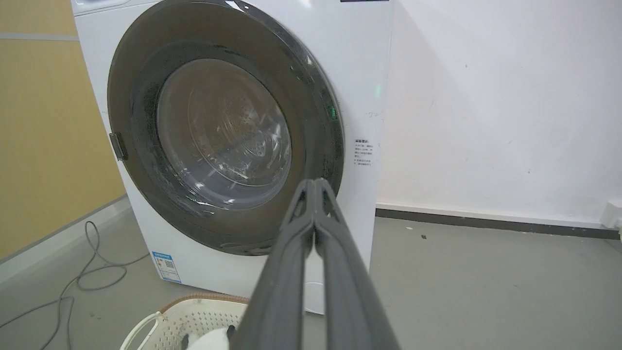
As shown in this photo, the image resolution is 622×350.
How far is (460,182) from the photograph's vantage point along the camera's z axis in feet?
2.88

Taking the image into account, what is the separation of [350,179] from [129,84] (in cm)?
44.6

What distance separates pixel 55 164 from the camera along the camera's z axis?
840mm

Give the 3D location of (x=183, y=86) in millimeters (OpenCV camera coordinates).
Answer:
(-246, -171, 457)

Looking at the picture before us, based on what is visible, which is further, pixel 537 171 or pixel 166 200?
pixel 537 171

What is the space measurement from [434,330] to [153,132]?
810 mm

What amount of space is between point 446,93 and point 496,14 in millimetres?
248

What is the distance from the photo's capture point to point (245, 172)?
540mm

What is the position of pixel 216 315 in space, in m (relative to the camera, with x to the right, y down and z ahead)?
(-0.211, 0.319, 0.529)

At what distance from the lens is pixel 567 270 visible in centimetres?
71.4

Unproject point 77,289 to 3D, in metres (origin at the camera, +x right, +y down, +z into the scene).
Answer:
(-0.732, 0.365, 0.709)

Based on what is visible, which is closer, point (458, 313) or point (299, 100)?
point (299, 100)

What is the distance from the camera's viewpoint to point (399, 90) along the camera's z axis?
80.5 cm

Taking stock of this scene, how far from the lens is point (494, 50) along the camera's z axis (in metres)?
0.70

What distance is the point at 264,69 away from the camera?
366 millimetres

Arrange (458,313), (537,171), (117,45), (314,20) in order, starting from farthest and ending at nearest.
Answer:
(537,171) → (458,313) → (117,45) → (314,20)

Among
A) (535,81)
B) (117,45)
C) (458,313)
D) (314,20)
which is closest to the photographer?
(314,20)

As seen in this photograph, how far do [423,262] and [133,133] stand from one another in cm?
88.8

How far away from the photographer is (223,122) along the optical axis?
500 mm

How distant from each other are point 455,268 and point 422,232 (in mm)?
191

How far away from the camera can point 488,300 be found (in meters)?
0.65

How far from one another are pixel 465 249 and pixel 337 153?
0.75 m

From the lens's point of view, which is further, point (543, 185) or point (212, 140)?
point (543, 185)
